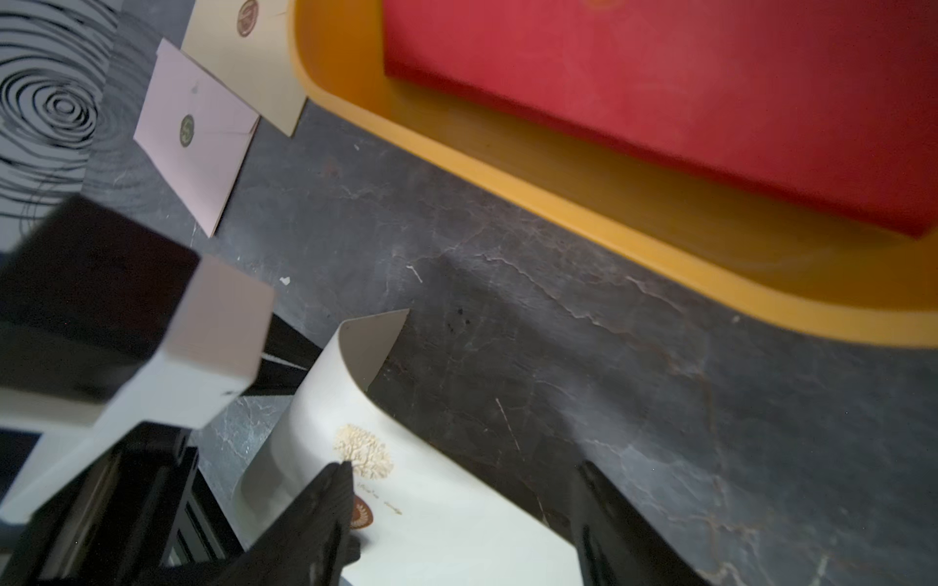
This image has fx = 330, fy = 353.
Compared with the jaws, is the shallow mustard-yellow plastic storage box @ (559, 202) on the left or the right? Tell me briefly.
Right.

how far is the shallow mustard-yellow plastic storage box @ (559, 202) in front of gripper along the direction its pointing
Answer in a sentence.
It's 24 mm.

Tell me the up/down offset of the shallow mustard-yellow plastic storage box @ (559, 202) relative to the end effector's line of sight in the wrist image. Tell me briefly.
Looks like 69 mm up.

